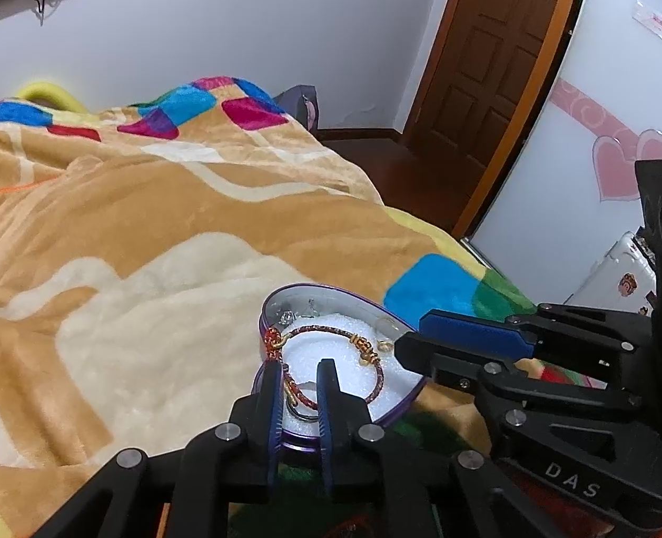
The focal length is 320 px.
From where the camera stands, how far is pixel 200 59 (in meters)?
1.082

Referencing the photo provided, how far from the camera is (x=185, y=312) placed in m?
0.191

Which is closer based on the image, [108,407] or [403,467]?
[403,467]

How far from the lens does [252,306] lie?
20.8cm

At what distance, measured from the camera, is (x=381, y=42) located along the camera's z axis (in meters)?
1.532

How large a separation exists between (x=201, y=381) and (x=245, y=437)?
0.107 metres

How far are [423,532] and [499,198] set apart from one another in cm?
126.6

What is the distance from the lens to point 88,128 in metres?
0.426

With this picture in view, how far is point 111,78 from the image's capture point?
887 millimetres

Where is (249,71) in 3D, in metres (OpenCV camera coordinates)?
(-0.350, -0.918, 1.264)

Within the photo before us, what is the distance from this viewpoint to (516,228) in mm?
1069

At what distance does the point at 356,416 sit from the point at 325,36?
1741 mm

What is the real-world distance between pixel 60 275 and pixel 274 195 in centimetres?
19.4

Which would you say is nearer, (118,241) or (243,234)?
(118,241)

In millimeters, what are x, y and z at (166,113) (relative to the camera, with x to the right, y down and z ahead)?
(-324, -324, 541)

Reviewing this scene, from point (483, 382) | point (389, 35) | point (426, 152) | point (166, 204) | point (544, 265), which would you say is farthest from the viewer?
point (426, 152)

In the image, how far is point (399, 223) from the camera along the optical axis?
31.3cm

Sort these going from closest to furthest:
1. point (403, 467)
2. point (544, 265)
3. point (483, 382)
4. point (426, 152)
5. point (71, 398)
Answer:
point (403, 467) → point (483, 382) → point (71, 398) → point (544, 265) → point (426, 152)

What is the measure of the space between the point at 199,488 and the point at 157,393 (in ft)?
0.399

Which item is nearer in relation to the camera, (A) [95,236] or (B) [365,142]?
(A) [95,236]

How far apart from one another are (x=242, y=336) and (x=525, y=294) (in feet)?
4.017

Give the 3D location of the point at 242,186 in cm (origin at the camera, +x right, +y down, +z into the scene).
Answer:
(-7.9, -7.6, 28.1)

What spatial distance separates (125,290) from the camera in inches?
7.32
